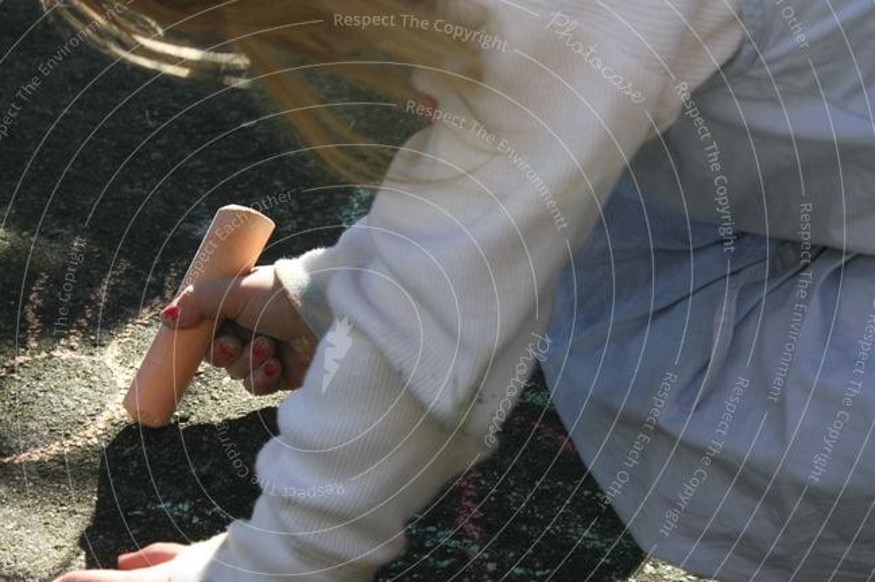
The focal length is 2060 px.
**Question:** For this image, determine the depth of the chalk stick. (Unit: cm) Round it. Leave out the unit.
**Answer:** 90

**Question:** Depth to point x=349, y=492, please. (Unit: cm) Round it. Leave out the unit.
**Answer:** 73

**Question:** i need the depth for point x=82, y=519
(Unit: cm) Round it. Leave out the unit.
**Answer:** 86

